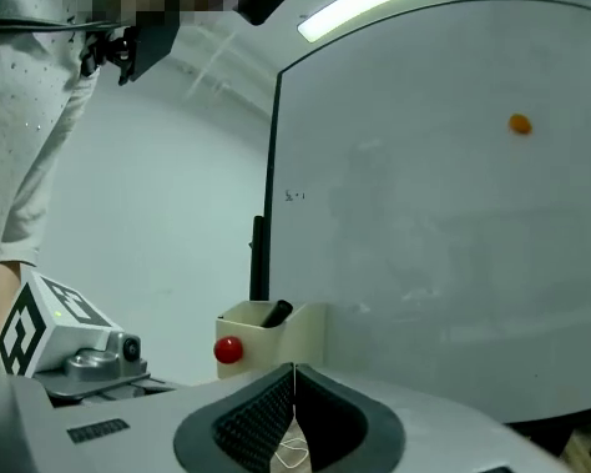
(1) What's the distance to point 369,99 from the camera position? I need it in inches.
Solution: Close to 12.9 in.
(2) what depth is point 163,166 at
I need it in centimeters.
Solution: I'd say 142.9 cm.
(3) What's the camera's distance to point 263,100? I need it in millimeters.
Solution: 2006 mm from the camera.
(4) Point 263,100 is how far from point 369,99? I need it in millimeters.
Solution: About 2189 mm, straight-line.
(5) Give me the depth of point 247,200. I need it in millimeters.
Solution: 2012 mm from the camera.
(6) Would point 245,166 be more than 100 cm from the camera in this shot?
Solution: yep
